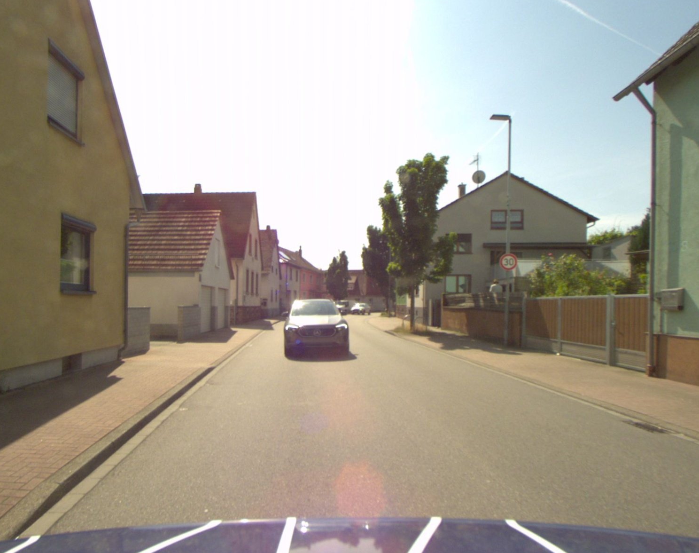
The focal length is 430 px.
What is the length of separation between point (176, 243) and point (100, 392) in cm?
1195

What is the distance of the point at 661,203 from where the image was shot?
9480mm

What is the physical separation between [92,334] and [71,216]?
236cm

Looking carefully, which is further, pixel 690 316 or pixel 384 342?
pixel 384 342

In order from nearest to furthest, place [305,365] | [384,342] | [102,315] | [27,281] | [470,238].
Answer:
[27,281]
[102,315]
[305,365]
[384,342]
[470,238]

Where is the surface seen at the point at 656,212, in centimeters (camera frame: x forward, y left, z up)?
(945, -589, 121)

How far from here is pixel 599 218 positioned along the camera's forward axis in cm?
2969

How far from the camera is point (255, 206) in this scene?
31291 millimetres

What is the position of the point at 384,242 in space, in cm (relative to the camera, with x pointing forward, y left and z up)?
(5549, -374, 418)

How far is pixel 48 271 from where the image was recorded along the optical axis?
21.3 ft

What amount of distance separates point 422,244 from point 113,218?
43.9 ft

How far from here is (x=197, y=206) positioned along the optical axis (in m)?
30.0

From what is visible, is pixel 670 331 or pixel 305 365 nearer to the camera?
pixel 670 331

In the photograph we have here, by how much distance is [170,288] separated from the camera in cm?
1673

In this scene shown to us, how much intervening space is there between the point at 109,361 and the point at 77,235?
2.84 metres

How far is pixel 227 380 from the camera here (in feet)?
28.7

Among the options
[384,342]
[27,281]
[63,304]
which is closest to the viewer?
[27,281]

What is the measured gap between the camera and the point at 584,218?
29908mm

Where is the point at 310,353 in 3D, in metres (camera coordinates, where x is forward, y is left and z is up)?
(13.46, 1.38, -2.46)

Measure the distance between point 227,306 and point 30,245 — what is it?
55.0ft

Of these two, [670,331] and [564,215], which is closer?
[670,331]

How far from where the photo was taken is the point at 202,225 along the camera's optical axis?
1934 cm

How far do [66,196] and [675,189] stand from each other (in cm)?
1142
